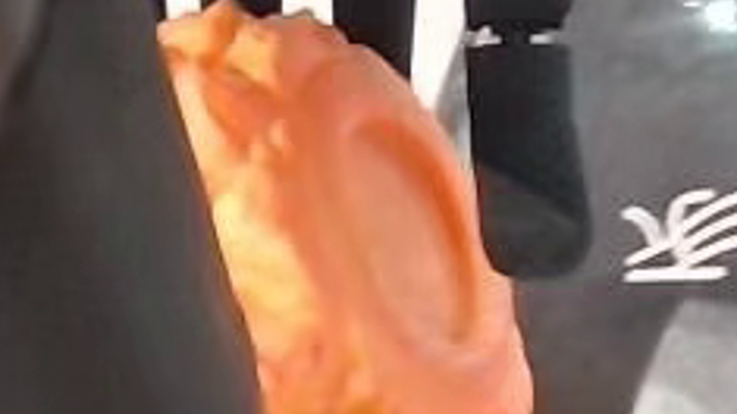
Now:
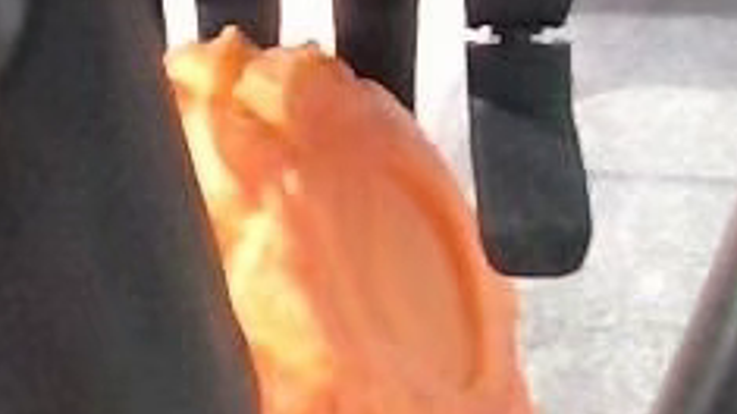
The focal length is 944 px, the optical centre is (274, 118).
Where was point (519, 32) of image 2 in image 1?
on the gripper
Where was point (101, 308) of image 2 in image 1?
on the gripper
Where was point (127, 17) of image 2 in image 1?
on the gripper
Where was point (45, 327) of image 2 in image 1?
on the gripper
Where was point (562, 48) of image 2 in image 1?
on the gripper
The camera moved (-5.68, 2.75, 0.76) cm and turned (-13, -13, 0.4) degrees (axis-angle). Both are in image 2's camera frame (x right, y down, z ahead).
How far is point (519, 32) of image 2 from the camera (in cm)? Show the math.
In image 1: it moves with the camera, so can't triangulate
Estimated depth ≈ 14.1 cm
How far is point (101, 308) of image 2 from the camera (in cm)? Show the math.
In image 1: it moves with the camera, so can't triangulate
Estimated depth ≈ 6.7 cm
